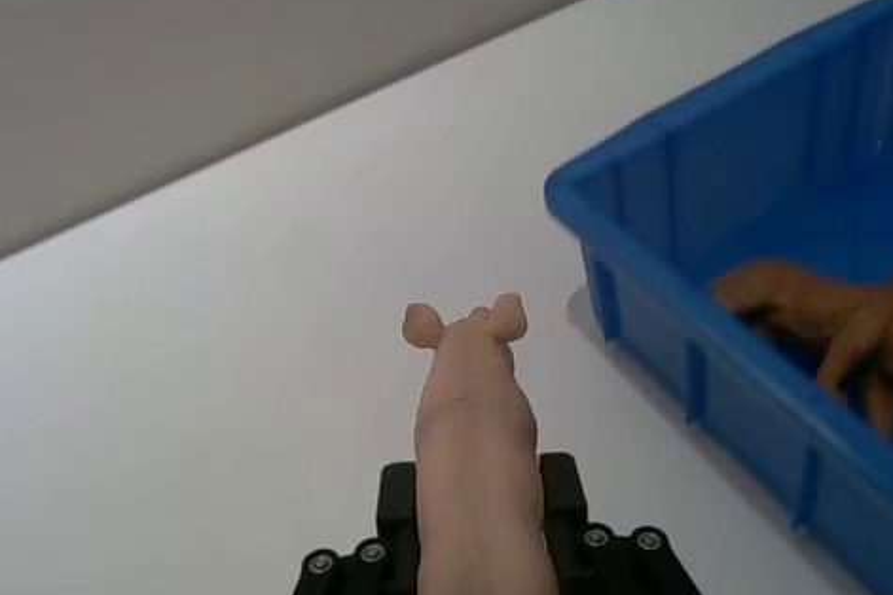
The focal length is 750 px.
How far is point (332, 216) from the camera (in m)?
0.381
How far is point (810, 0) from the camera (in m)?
0.434
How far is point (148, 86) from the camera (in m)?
0.419
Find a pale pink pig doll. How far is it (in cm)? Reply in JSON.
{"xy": [488, 586], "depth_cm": 14.1}
